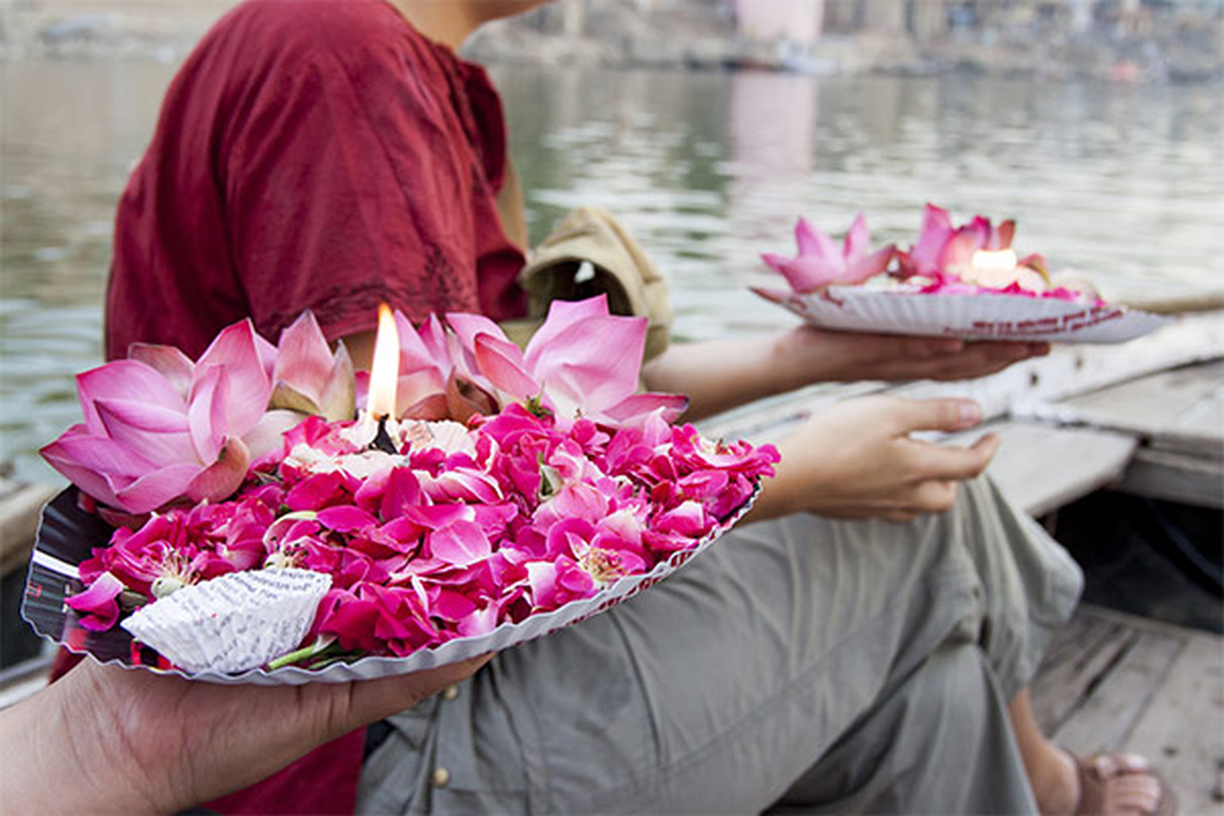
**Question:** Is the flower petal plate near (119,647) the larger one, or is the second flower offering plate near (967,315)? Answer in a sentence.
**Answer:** The flower petal plate comes out bigger.

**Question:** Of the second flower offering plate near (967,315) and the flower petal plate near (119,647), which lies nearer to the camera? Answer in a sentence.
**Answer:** The closer one is the flower petal plate.

